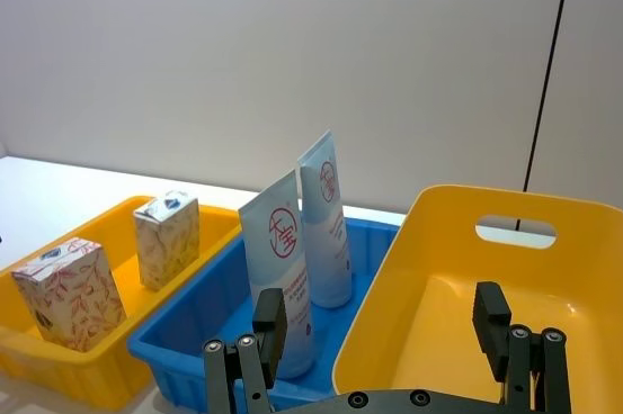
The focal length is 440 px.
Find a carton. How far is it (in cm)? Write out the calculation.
Location: (167, 239)
Edge pixels: (137, 244), (198, 237)
Size in pixels = sqrt((198 - 137)^2 + (244 - 237)^2) = 61 px
Physical size ≈ 6.3 cm
Distance from the camera = focal length * physical size / size in pixels = 440 * 6.3 / 61 = 45.4 cm
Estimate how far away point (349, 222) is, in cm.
48.9
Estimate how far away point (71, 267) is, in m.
0.348
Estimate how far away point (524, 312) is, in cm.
46.6
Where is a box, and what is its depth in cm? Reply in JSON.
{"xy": [71, 296], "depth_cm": 35.5}
